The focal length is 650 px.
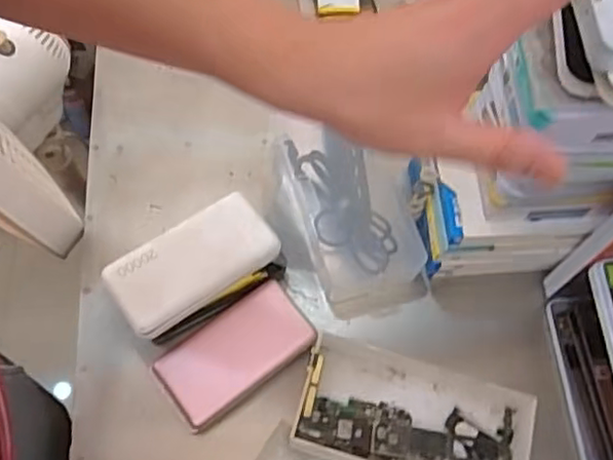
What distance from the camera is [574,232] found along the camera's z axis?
512 millimetres

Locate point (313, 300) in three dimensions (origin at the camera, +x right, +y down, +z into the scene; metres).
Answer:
(0.006, 0.062, 0.576)

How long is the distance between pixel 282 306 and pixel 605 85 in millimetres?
306

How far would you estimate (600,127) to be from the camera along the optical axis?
391 mm

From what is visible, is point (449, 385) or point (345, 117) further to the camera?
point (449, 385)

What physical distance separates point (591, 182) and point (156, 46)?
0.307 m

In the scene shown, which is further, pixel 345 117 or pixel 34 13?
pixel 34 13

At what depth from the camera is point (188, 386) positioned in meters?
0.525

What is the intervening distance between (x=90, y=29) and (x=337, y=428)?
342 millimetres

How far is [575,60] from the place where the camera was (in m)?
0.352

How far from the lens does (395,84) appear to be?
28.8 cm

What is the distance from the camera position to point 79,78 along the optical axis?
1.426 metres

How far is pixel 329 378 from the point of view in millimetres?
550

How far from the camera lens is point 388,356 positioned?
1.825 feet

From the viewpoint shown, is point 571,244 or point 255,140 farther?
point 255,140

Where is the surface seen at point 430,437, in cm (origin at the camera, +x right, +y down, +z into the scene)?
(9.8, 16.5, 52.1)

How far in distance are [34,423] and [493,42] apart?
47.2cm

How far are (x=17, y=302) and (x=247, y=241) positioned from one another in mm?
1174

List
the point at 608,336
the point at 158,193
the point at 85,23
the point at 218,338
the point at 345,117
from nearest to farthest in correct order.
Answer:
1. the point at 345,117
2. the point at 85,23
3. the point at 608,336
4. the point at 218,338
5. the point at 158,193

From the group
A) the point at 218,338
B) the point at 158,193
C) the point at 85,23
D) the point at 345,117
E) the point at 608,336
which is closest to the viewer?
the point at 345,117

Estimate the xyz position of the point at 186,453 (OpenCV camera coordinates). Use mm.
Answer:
(-97, 181, 524)

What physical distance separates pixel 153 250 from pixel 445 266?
0.245m

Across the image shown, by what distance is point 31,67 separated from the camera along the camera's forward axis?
599 mm
